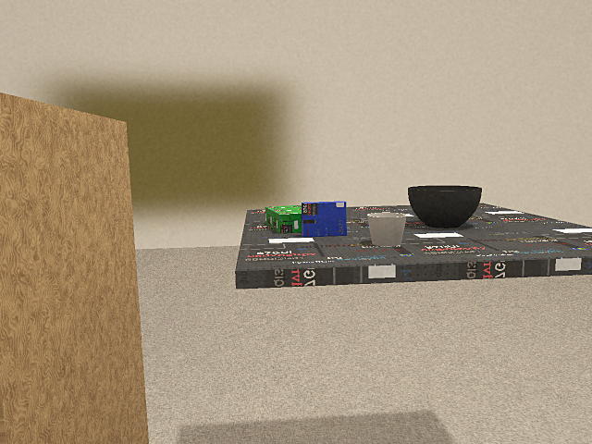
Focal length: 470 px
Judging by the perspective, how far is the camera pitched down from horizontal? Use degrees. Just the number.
8
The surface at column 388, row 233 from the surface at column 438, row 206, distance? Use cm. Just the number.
21
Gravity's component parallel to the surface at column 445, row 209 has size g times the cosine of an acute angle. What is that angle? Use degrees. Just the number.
23
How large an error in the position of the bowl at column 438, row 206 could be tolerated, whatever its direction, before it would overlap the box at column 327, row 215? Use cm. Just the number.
17
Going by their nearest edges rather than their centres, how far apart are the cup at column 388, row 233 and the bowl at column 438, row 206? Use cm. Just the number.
14
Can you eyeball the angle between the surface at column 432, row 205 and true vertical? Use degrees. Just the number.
18
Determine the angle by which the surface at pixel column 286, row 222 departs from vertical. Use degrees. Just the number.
0
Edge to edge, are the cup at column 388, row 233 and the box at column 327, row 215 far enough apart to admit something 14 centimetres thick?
No
